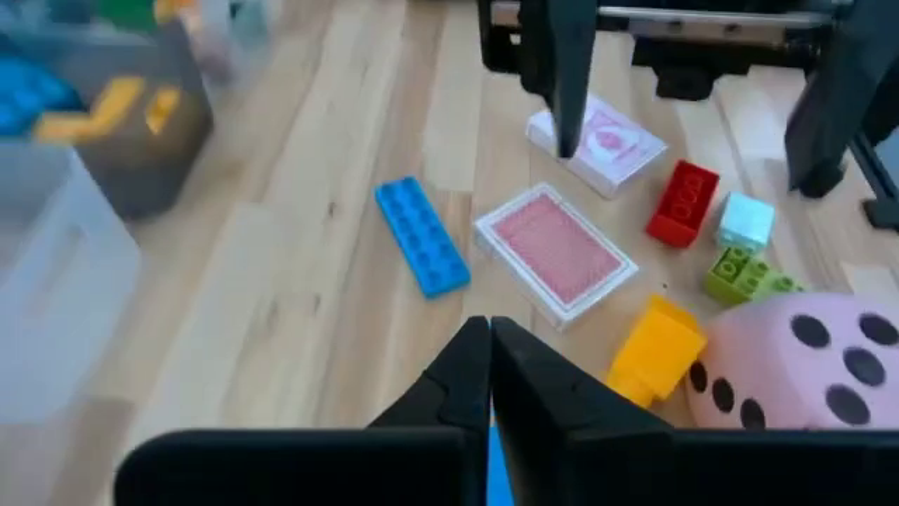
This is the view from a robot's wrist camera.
**The yellow brick at [666, 342], left of the hand or right of it?
Options: right | left**
right

**What's the along-axis gap between the gripper tips and the blue brick at [436, 260]?
Options: 11.2 centimetres | 6.8 centimetres | 18.5 centimetres**
18.5 centimetres

**Does the direction the gripper faces take it within 4 centimetres of the blue brick at [436, 260]?
Options: No | Yes**
No

**How far are the tips of the gripper jaws from the white bin at [70, 253]?
Options: 2.5 centimetres | 11.7 centimetres | 25.4 centimetres | 5.4 centimetres**
25.4 centimetres

**Ignoring left-right and up-down, how far ahead of the fingers along the approach axis is the yellow brick at [666, 342]?
Options: 5.3 centimetres | 11.3 centimetres**
11.3 centimetres

